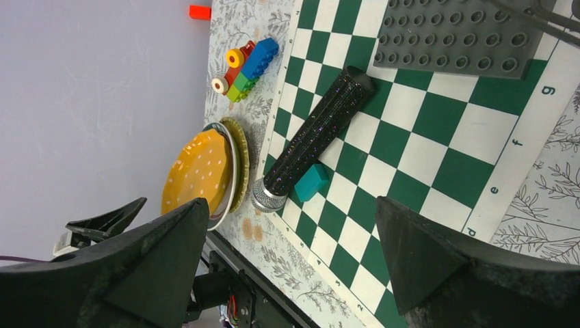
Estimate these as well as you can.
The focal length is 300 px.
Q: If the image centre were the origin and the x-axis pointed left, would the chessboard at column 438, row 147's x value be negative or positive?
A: negative
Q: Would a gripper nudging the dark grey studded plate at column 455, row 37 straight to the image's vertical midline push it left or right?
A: left
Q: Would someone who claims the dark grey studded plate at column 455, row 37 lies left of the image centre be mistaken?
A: yes
